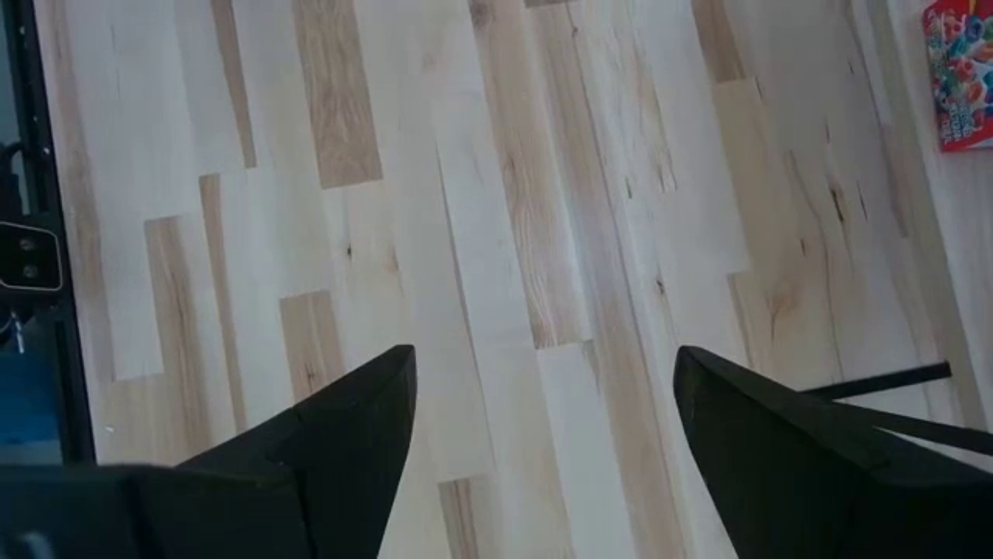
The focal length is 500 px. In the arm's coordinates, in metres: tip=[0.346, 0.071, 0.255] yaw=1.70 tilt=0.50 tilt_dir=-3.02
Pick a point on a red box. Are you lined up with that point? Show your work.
Red box: pixel (970, 39)
Going straight down, the gripper lands at: (511, 359)
Error right in the image ≈ 0.201 m
Error up in the image ≈ 0.145 m
Image right, in the arm's axes = (cos(yaw), sin(yaw)) = (cos(1.70), sin(1.70)) = (-0.129, 0.992)
Image up, in the arm's axes = (-sin(yaw), cos(yaw)) = (-0.992, -0.129)
Move = error right · image right + error up · image up = 0.201 · (-0.129, 0.992) + 0.145 · (-0.992, -0.129) = (-0.170, 0.181) m
Target = tip + move = (0.346, 0.071) + (-0.170, 0.181) = (0.176, 0.252) m
Length of the move = √((-0.170)² + 0.181²) = 0.248 m
Lined up (within 0.02 m)? 0.248 ≥ 0.02, so no
